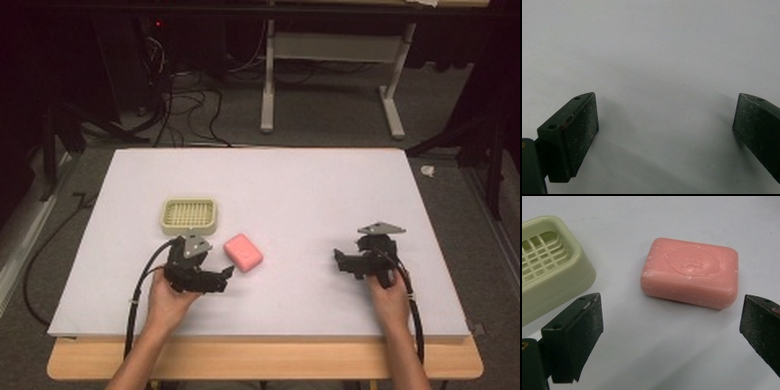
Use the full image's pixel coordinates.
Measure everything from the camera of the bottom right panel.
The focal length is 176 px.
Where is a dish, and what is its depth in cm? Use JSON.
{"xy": [527, 268], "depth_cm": 15.9}
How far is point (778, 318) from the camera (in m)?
0.07
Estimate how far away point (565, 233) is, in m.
0.16
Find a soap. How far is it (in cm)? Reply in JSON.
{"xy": [690, 271], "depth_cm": 13.7}
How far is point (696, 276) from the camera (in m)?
0.13
